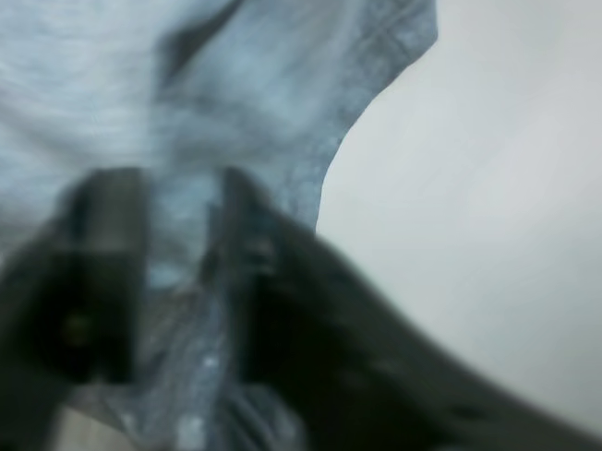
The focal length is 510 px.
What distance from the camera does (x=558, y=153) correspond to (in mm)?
210

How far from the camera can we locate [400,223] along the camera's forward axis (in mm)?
201

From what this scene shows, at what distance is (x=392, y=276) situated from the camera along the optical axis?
20.3 centimetres

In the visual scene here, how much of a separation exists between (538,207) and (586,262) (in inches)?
1.15

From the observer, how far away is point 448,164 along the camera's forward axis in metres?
0.202

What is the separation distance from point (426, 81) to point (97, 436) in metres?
0.182

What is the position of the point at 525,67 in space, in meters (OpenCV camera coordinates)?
(0.081, -0.058, 0.204)

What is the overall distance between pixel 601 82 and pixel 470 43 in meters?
0.052

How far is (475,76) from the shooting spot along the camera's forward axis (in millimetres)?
201

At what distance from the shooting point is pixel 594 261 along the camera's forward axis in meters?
0.217

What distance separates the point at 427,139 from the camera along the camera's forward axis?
20.0cm

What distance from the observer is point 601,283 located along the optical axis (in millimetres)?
219

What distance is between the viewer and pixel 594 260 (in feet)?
0.712

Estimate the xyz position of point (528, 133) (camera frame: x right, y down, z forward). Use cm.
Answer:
(8.3, -3.4, 20.7)

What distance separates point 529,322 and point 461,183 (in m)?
0.062

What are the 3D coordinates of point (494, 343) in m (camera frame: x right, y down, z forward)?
(0.074, 0.046, 0.214)

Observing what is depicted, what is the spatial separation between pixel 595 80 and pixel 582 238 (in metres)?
0.059
